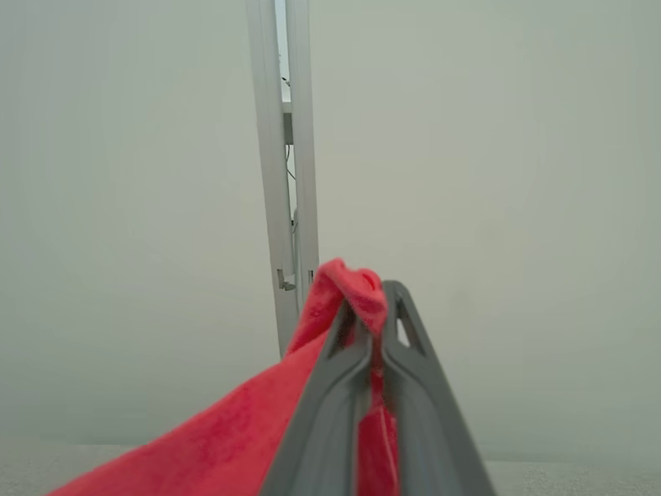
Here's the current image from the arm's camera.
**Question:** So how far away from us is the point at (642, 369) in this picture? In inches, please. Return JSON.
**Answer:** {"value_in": 24.9}

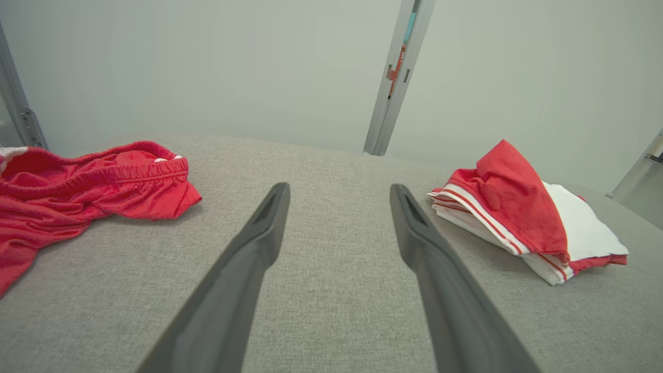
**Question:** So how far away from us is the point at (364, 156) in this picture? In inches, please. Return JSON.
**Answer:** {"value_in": 17.9}

